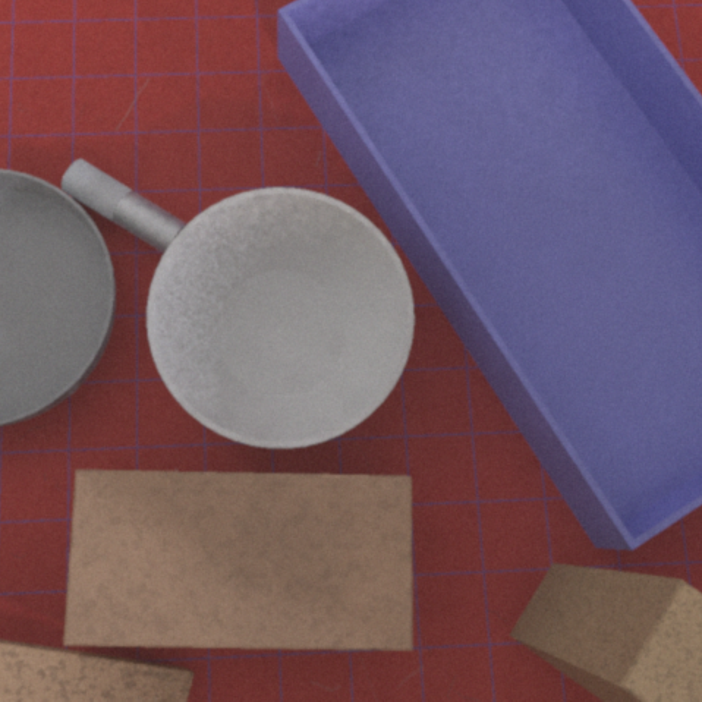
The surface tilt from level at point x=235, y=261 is 45 degrees.
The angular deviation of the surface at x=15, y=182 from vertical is 7 degrees.
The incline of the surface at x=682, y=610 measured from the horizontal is 0 degrees.
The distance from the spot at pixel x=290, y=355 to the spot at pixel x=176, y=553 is 0.089 m.
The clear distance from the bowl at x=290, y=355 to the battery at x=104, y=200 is 0.015 m.
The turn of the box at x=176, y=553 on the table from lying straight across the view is 0 degrees.
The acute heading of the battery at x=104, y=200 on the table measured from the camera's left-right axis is 32 degrees.
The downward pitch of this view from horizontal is 79 degrees.
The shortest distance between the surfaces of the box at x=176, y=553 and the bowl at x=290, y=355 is 0.009 m.
